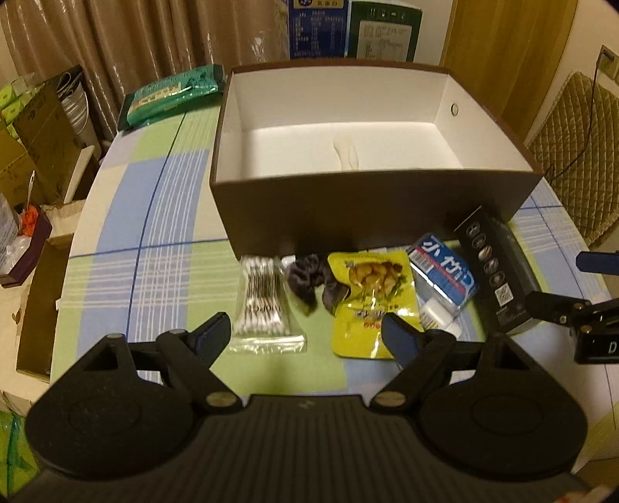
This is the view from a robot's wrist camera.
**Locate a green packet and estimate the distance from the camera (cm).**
170,97, 43.7 cm

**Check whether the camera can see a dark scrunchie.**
Yes.

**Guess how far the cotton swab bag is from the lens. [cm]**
25.7

